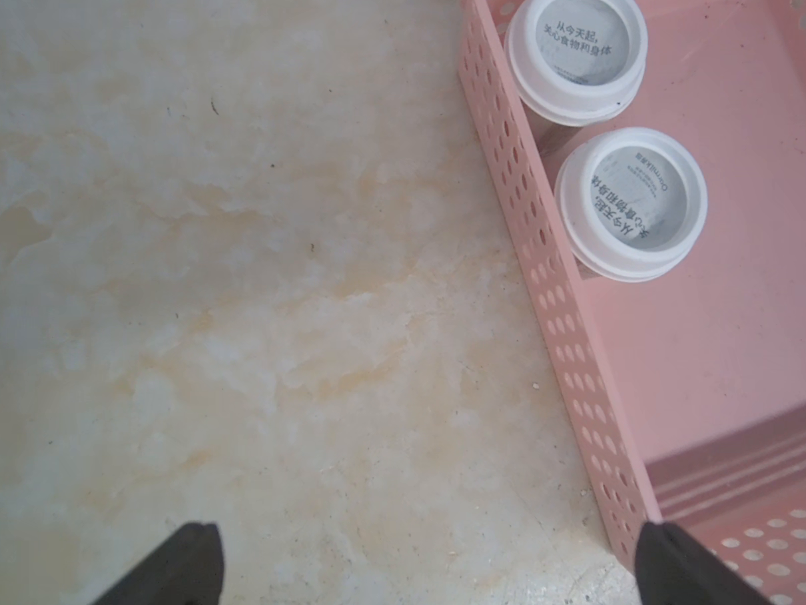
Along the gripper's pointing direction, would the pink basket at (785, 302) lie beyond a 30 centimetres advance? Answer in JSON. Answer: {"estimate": false}
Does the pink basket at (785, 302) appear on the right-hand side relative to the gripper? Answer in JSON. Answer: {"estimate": true}
